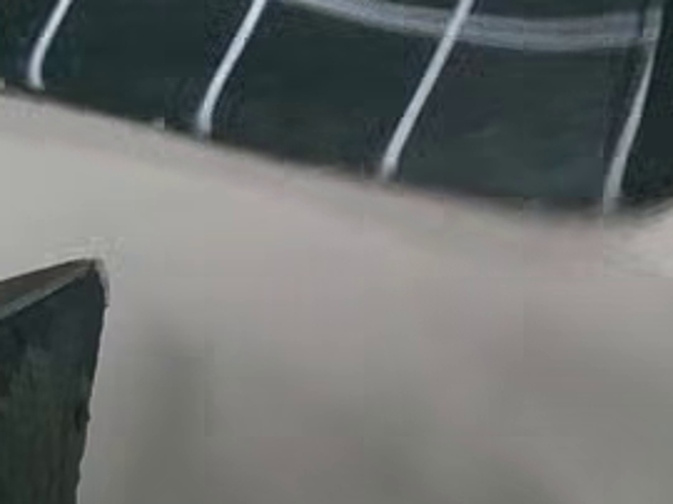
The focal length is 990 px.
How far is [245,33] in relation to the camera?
15.3 centimetres

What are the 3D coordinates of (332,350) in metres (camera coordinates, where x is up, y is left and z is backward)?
(-0.013, 0.000, -0.134)

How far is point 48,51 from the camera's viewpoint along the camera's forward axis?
6.44 inches

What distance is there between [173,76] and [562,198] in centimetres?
6.4

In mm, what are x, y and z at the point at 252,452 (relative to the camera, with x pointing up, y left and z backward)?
(-26, 11, -129)

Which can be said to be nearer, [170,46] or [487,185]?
[487,185]

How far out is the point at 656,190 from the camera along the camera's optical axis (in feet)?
0.421

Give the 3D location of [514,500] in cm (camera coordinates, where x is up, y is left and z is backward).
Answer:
(-3.0, -2.2, -12.0)

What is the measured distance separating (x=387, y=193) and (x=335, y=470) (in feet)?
0.135

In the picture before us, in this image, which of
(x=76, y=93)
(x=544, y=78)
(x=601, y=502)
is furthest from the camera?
(x=76, y=93)

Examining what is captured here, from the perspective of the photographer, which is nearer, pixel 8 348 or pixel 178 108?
pixel 8 348

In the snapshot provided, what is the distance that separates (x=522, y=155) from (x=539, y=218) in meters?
0.010

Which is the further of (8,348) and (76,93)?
(76,93)

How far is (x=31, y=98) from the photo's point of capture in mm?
170

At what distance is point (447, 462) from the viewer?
0.407 ft

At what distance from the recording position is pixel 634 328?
0.411 feet

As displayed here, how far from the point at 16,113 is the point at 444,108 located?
76mm

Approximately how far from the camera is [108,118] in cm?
16.3

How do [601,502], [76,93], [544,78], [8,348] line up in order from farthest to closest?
[76,93] → [544,78] → [601,502] → [8,348]

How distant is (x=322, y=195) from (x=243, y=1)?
3.5cm

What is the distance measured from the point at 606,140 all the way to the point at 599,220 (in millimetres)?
11

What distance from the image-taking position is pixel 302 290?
14.0 cm

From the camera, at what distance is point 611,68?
5.28 inches
